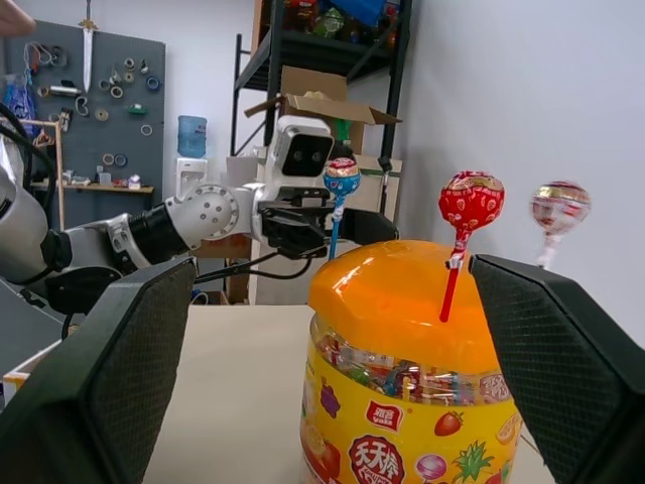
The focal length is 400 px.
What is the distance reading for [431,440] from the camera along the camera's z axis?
0.212 metres

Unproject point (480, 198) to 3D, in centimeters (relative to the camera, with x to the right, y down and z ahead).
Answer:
(7.4, -2.0, 18.1)

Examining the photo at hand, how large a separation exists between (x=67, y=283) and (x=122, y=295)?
31.7 cm

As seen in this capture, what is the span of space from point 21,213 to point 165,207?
0.120 metres

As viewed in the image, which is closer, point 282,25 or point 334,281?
point 334,281

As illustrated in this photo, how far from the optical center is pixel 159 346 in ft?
0.250

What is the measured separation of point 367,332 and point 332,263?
0.230 ft

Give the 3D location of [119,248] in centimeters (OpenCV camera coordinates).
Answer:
(-18.6, 0.7, 37.4)

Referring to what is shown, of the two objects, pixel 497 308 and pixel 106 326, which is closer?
pixel 106 326

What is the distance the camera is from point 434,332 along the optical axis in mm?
203

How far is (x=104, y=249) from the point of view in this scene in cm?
36.8

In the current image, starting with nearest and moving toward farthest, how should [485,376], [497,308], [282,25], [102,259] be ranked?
[497,308] < [485,376] < [102,259] < [282,25]

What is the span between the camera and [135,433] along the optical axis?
0.065m

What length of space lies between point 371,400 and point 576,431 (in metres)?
0.166

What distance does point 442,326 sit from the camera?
0.665ft

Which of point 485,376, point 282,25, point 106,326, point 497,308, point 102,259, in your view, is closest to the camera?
point 106,326

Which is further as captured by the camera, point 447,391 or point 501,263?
point 447,391

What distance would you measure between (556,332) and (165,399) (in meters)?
0.075

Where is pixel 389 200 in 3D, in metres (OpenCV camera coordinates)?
(0.237, -0.136, 1.304)

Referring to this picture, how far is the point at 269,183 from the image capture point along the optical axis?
35.6 centimetres

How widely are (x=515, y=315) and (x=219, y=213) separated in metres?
0.333

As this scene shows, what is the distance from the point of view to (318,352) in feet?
0.823

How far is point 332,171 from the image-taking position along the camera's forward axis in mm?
266
